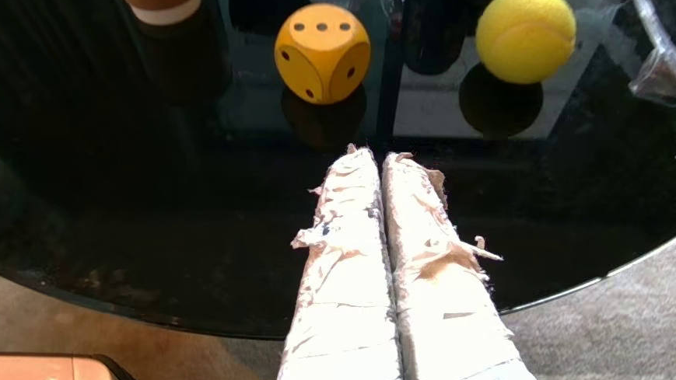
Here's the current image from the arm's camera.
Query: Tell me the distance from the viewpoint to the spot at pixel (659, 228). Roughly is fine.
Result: 313 millimetres
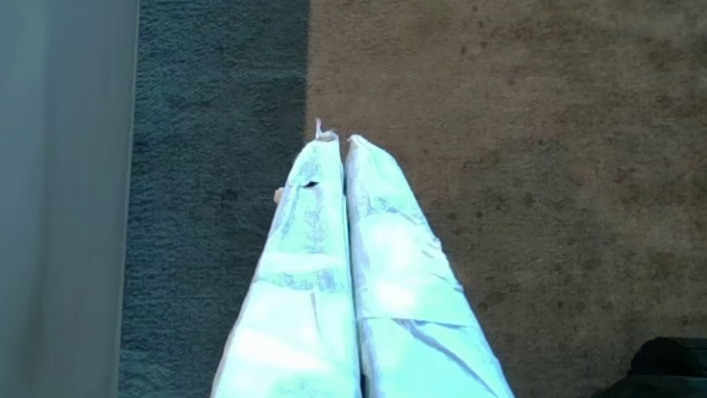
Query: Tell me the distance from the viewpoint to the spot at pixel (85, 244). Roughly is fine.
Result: 298 millimetres
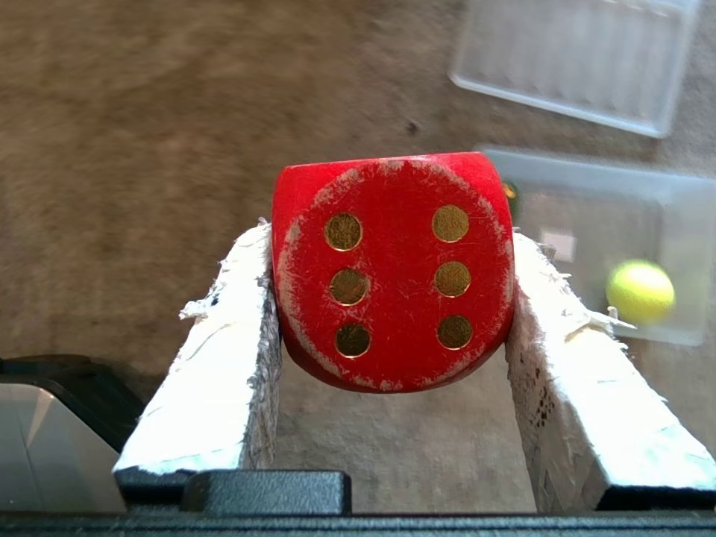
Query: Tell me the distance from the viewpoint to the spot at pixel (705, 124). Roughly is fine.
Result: 602 millimetres
